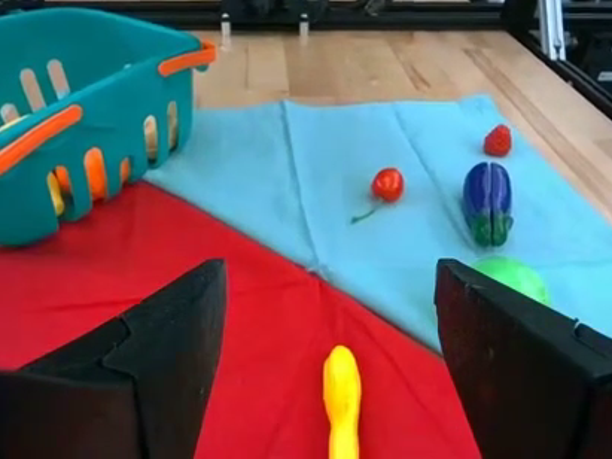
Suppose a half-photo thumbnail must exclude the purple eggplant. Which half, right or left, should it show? left
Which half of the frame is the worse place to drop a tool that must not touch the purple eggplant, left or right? right
